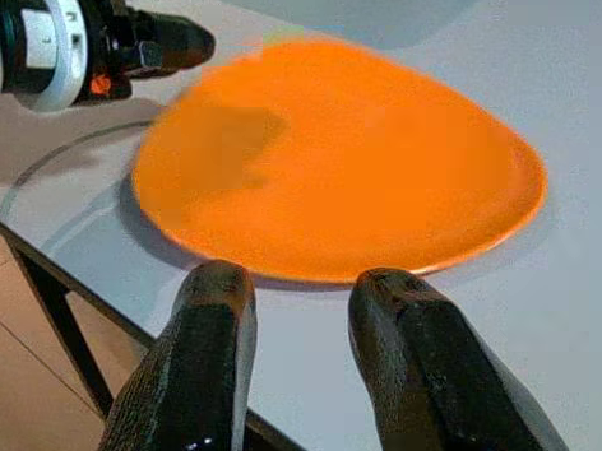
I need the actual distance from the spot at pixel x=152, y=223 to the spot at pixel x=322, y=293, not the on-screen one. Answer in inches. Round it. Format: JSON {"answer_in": 4}
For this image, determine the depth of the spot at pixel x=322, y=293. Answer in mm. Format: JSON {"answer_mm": 235}
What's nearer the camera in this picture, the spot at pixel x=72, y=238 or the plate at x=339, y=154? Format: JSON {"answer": "spot at pixel x=72, y=238"}
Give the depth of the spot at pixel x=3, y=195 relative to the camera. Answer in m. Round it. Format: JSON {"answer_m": 0.30}
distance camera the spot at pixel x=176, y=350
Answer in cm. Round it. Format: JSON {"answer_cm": 7}
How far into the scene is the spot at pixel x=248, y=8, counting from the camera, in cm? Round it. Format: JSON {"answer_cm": 51}
